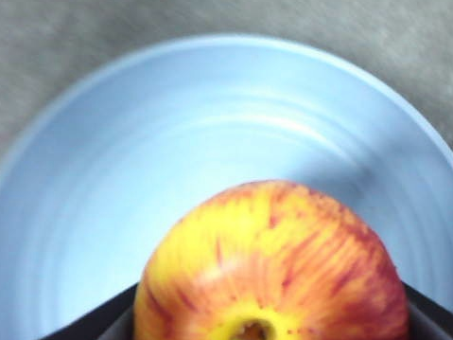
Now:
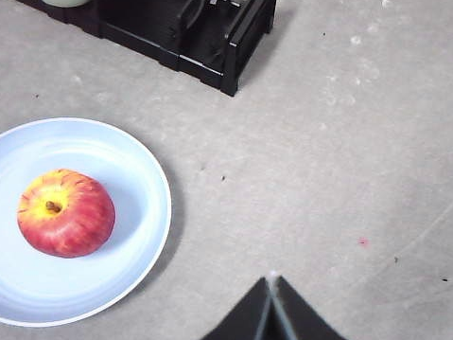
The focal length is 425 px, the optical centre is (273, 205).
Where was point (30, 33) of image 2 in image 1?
out of view
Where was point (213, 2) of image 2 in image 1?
out of view
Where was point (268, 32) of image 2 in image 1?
out of view
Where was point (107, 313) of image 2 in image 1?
out of view
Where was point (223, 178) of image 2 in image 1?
out of view
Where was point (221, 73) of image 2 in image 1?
out of view
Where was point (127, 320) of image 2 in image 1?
out of view
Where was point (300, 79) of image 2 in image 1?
out of view
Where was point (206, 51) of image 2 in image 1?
out of view
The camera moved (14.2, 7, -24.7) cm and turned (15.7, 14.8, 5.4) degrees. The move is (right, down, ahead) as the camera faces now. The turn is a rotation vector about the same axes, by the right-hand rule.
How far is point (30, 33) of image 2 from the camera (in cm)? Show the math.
Same point in image 1: out of view, so can't triangulate
Estimated depth ≈ 48.5 cm
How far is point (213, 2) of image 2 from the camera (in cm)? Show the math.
Same point in image 1: out of view, so can't triangulate
Estimated depth ≈ 51.5 cm
